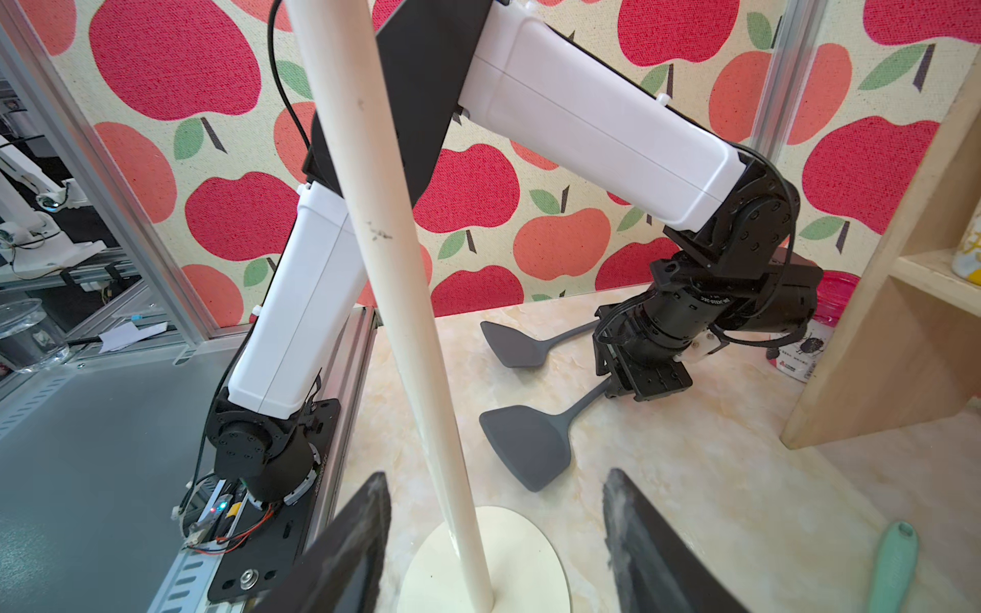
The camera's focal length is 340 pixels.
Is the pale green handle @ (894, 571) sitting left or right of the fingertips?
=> right
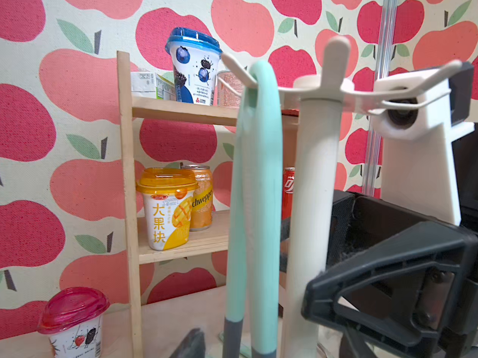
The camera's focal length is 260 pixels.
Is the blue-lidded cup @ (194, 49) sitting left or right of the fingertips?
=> left
